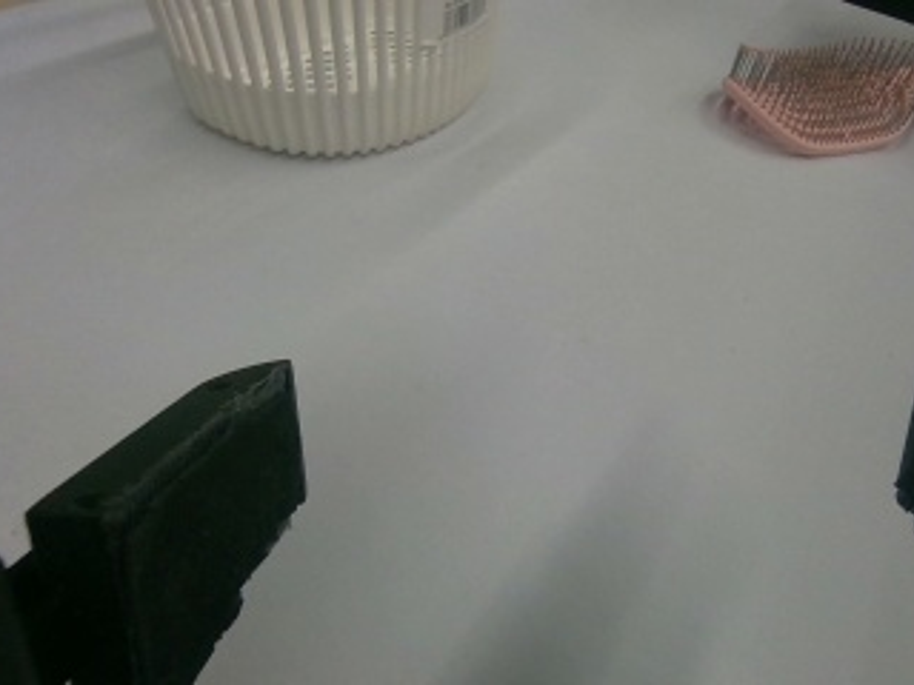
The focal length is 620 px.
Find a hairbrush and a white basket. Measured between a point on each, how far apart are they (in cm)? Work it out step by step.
Hairbrush: pixel (829, 95), depth ≈ 34.5 cm
White basket: pixel (321, 78), depth ≈ 22.9 cm
Gap in the image plane ≈ 24.6 cm
Depth gap = 34.5 - 22.9 = 11.6 cm
Straight-line distance = √(gap in the image plane² + depth gap²) = √(24.6² + 11.6²) = 27.2 cm
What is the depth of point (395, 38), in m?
0.231
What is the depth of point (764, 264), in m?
0.262
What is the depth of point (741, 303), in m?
0.243
